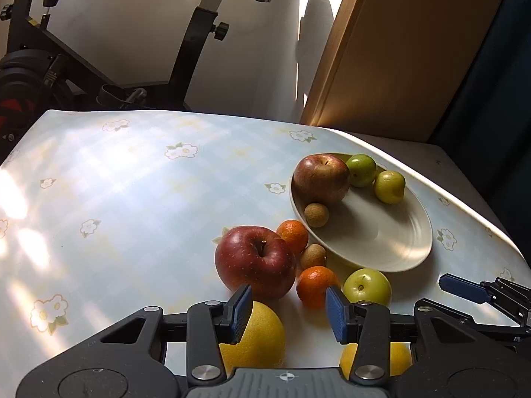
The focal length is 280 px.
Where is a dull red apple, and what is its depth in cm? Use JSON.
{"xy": [321, 179], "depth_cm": 29.3}
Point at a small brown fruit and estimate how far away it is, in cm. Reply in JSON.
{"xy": [316, 215], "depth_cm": 29.8}
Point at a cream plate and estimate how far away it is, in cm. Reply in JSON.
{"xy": [386, 248], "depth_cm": 32.1}
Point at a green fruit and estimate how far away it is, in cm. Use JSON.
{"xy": [367, 287], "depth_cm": 23.5}
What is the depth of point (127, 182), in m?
0.28
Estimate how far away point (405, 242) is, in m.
0.34
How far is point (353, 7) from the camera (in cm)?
33.9
